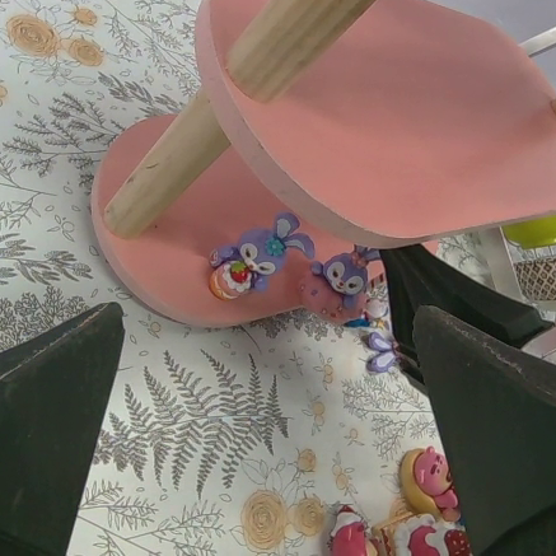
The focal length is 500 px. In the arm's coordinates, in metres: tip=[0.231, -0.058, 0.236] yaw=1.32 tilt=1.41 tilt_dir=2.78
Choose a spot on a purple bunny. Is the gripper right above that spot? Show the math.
Purple bunny: at (261, 250)
Where the gripper would land: (63, 420)
Gap right in the image: about 0.087 m
Gap up in the image: about 0.111 m
Image right, in the arm's axes = (cos(yaw), sin(yaw)) = (cos(1.32), sin(1.32)) = (0.248, 0.969)
Image up, in the arm's axes = (-sin(yaw), cos(yaw)) = (-0.969, 0.248)
Move = gap right * image right + gap up * image up = 0.087 * (0.248, 0.969) + 0.111 * (-0.969, 0.248) = (-0.086, 0.112) m
New position = tip + move = (0.231, -0.058) + (-0.086, 0.112) = (0.145, 0.054) m
Length of the move = sqrt((-0.086)^2 + 0.112^2) = 0.141 m
Lined up (within 0.02 m)? 0.141 >= 0.02, so no
